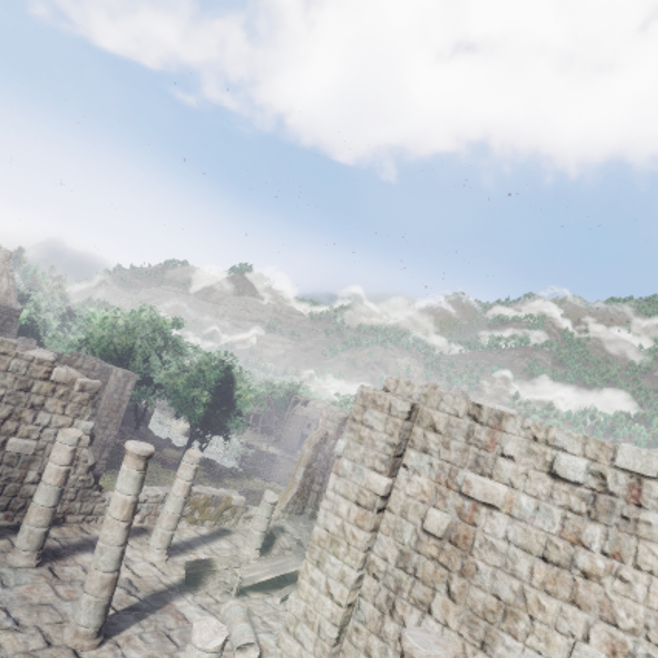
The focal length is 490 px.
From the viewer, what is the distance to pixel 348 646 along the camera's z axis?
8723 millimetres

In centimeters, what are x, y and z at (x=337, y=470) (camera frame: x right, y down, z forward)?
(19, 287, 962)

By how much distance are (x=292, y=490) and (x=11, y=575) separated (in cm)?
1207

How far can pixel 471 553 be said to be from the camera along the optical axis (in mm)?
7792

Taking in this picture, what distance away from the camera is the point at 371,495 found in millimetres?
8939

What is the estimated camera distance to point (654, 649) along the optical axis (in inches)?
234

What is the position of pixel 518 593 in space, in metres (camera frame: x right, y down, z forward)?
(2.92, 4.10, 7.16)

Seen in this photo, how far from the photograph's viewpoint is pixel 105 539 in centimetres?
952

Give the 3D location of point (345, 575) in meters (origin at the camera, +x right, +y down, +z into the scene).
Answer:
(0.32, 4.61, 8.81)

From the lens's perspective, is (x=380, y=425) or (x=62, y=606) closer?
(x=380, y=425)

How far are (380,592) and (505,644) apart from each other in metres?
2.33

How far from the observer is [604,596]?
6476mm

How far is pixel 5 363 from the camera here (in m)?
13.5

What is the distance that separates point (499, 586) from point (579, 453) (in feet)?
7.98

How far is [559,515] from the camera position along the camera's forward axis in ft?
23.5

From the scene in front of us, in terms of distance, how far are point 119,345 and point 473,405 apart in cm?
3448

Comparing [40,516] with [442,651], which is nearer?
[442,651]

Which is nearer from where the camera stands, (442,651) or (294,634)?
(442,651)

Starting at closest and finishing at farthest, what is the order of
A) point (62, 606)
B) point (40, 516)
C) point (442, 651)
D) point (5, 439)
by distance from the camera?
1. point (442, 651)
2. point (62, 606)
3. point (40, 516)
4. point (5, 439)

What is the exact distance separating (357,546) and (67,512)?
1058 centimetres

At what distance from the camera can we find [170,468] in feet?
111

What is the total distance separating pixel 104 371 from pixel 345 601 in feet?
74.3

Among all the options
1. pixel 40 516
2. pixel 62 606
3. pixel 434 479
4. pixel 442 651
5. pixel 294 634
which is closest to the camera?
pixel 442 651
